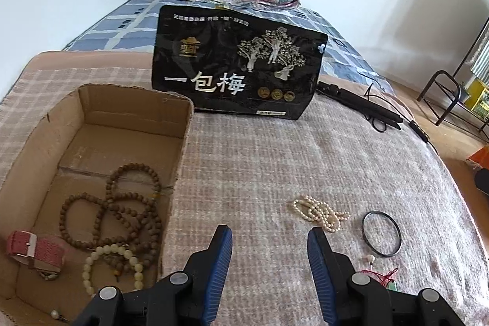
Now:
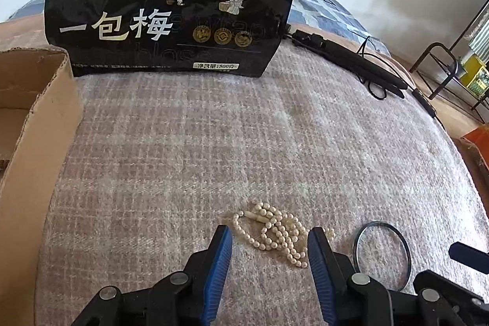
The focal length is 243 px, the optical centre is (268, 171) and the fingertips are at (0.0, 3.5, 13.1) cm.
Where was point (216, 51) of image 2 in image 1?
[272, 103]
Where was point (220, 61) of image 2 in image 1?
[273, 110]
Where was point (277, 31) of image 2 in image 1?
[311, 91]
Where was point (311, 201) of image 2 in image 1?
[335, 196]
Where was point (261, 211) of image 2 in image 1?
[307, 200]
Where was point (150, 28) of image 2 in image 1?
[230, 86]
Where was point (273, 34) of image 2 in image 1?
[308, 92]
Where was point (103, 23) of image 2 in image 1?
[199, 79]
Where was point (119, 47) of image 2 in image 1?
[209, 96]
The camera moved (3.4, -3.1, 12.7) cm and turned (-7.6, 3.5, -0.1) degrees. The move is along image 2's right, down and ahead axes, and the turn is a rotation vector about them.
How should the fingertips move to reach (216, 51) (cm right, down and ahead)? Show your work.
Match in image 1: (272, 103)
Lens distortion: too large to triangulate
Estimated depth: about 20.7 cm
Right of the camera: about -4.9 cm
Down from the camera: about -11.4 cm
From the fingertips = (right, down, depth) - fingertips = (-4.9, -11.4, 20.7) - (0.0, 3.5, 13.1) = (-4.9, -14.9, 7.6) cm
Between the fingers? no
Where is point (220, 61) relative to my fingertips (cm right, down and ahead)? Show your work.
Match in image 1: (273, 110)
Lens distortion: too large to triangulate
Estimated depth: about 21.7 cm
Right of the camera: about -4.7 cm
Down from the camera: about -10.7 cm
From the fingertips = (right, down, depth) - fingertips = (-4.7, -10.7, 21.7) - (0.0, 3.5, 13.1) = (-4.7, -14.2, 8.6) cm
Between the fingers? no
